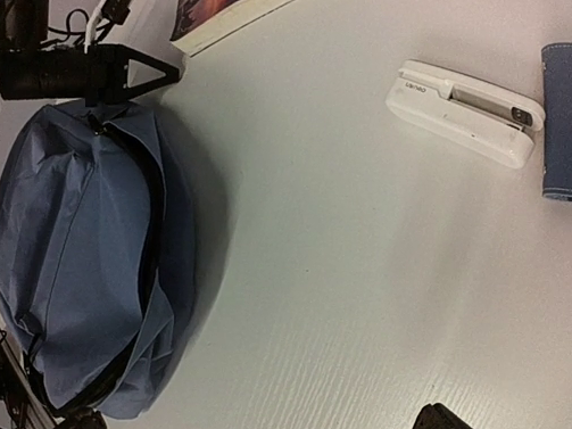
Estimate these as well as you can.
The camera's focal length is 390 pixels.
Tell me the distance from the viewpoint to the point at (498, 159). 0.222 m
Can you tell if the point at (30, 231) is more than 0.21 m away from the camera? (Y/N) Y
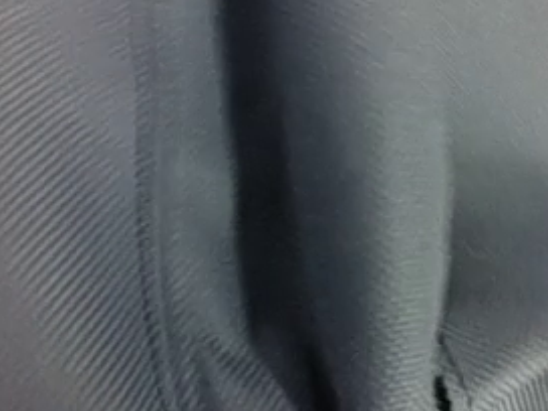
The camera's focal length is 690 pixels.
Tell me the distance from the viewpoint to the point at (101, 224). 0.102 m
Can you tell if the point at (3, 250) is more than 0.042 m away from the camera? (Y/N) Y
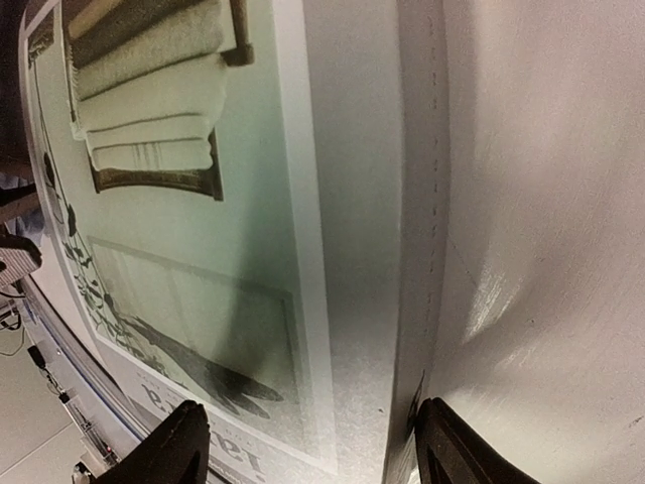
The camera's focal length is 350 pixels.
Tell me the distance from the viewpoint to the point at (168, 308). 0.086 m
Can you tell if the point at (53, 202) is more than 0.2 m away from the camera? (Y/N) N
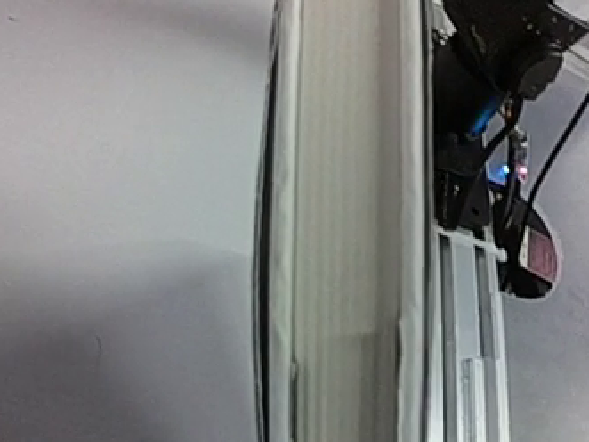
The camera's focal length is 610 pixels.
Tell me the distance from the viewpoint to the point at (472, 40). 0.366 m
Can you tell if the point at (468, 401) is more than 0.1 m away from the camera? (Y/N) Y
